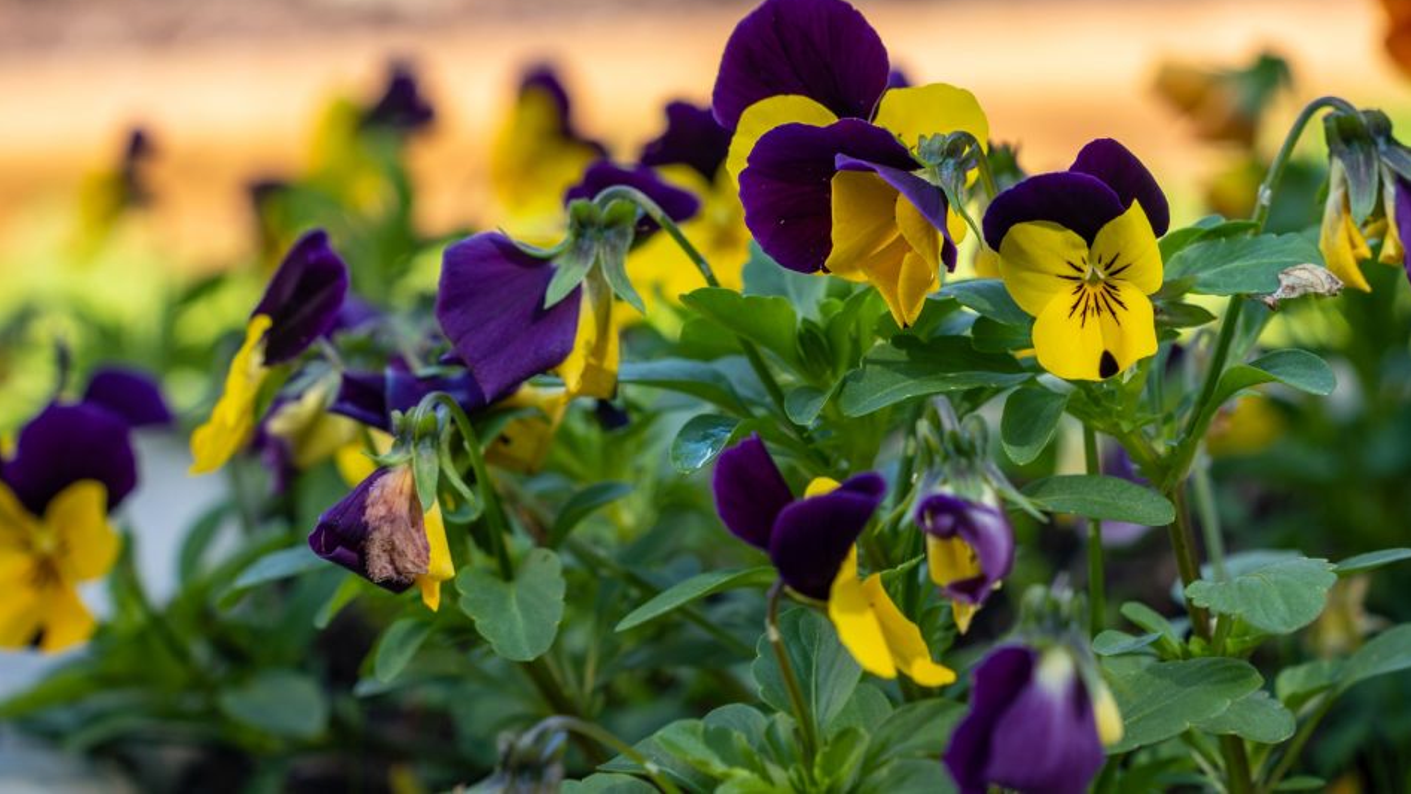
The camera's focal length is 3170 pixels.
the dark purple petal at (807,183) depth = 44.3 cm.
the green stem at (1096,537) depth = 46.5 cm.
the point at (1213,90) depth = 67.1 cm.
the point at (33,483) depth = 52.2 cm.
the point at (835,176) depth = 43.2 cm.
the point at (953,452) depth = 42.9 cm.
